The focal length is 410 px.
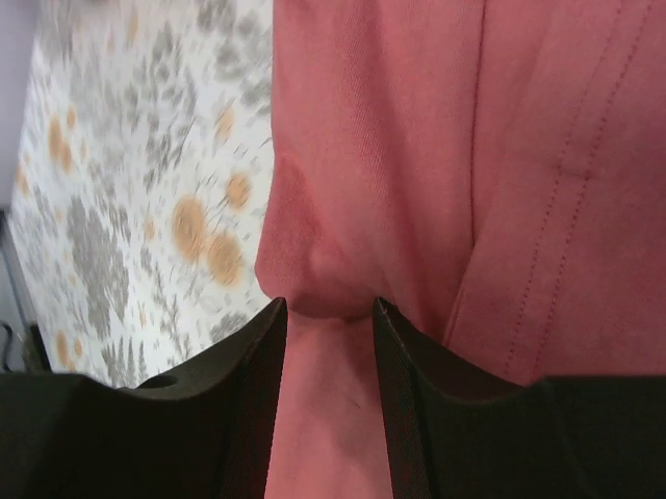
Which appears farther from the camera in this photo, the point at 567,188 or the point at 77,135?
the point at 77,135

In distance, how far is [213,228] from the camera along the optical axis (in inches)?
9.01

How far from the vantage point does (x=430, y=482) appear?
6.8 cm

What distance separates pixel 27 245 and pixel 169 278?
1.249 ft

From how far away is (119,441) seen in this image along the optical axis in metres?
0.04

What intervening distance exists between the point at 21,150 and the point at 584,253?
24.74 inches

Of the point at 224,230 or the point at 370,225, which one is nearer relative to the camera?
the point at 370,225

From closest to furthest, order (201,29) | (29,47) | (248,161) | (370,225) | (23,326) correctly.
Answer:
(370,225), (248,161), (201,29), (29,47), (23,326)

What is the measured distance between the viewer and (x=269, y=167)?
0.19 metres

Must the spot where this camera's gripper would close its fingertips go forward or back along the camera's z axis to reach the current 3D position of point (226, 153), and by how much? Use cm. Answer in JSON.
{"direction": "forward", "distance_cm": 6.8}

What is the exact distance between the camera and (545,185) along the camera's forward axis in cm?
10.3

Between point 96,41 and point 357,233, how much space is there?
0.33m

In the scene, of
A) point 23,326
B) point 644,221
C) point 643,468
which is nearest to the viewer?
point 643,468

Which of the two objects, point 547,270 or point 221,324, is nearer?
point 547,270

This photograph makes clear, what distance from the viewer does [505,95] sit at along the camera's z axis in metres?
0.11

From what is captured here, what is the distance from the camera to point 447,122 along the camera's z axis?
4.76 inches

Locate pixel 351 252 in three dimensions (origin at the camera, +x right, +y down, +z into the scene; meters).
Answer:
(0.006, -0.001, 0.137)

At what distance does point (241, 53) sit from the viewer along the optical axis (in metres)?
0.20

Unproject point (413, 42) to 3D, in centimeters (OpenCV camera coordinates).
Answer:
(2.5, -6.7, 12.7)

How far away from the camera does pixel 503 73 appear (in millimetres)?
113

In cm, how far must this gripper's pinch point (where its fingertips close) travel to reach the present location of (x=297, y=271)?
1.7

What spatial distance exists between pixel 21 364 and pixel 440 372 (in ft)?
2.05

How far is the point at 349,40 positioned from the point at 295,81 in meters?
0.03

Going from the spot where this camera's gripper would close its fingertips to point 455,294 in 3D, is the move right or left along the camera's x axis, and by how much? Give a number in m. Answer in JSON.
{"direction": "right", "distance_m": 0.037}

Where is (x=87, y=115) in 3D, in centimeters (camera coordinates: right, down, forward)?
(-21.2, -12.0, 35.0)

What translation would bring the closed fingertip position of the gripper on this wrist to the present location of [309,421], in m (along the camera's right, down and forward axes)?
(-0.008, 0.047, 0.012)

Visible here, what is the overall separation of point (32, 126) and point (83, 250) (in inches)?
8.15
